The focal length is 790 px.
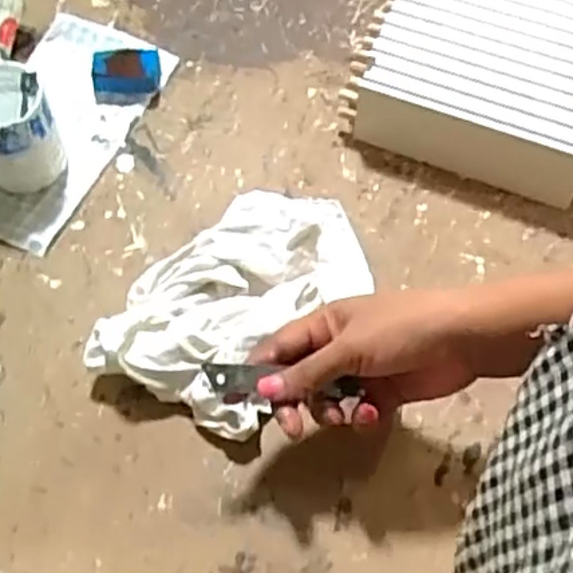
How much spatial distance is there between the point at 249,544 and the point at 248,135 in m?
0.333

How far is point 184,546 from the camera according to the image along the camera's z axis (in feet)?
1.637

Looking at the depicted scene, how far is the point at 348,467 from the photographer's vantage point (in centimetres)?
53.3

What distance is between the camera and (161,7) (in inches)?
29.54

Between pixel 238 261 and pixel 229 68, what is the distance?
9.13 inches

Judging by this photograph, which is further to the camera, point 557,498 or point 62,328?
point 62,328

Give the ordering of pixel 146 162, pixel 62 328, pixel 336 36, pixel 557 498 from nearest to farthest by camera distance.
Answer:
pixel 557 498
pixel 62 328
pixel 146 162
pixel 336 36

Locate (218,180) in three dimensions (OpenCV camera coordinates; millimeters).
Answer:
(-55, -87, 638)

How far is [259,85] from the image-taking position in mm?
693

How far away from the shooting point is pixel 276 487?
52.9cm

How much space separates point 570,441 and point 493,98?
1.227ft

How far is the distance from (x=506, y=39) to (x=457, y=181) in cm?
11.6

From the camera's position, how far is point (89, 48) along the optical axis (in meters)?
0.713

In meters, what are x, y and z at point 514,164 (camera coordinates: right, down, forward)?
(0.173, -0.093, 0.604)

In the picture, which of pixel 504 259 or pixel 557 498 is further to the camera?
pixel 504 259

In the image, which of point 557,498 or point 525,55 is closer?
point 557,498

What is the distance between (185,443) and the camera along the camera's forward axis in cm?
53.1

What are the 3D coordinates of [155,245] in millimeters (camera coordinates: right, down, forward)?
(-103, -32, 615)

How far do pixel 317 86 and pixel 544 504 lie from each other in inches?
18.72

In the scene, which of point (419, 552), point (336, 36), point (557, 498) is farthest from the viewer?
point (336, 36)

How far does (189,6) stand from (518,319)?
1.582 feet

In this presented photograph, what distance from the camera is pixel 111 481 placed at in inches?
20.52

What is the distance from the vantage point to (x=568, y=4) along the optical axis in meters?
0.637
